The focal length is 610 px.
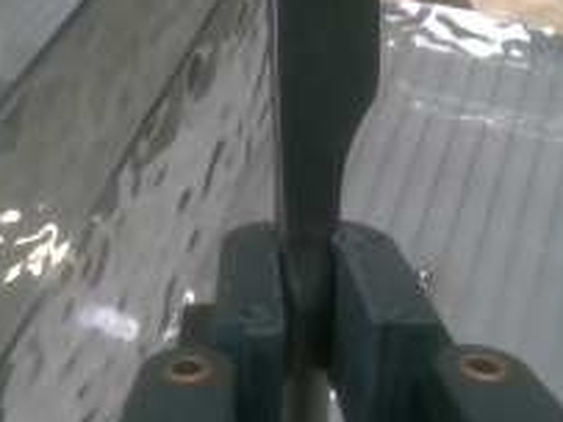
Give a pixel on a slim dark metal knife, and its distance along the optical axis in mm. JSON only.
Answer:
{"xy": [325, 65], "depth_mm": 80}

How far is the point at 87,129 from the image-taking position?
0.200 m

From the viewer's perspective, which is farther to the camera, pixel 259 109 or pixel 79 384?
pixel 259 109

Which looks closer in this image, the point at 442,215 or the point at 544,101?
the point at 442,215

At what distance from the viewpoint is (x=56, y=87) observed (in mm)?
179

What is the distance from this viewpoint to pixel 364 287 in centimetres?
7.2

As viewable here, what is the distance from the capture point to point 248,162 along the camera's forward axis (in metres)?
0.233

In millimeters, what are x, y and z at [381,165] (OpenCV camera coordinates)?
(37, -17, 232)

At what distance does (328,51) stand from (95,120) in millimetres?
141

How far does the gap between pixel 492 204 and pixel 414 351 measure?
0.544 feet

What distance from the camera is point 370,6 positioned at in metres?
0.080

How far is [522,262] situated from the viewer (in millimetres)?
207

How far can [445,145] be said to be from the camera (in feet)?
0.769

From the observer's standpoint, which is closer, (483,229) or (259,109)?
(483,229)

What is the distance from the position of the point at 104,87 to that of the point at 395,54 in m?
0.124

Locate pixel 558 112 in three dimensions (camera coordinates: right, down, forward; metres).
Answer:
(0.106, -0.037, 0.237)

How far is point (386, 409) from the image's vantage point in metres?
0.068

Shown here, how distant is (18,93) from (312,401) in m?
0.127
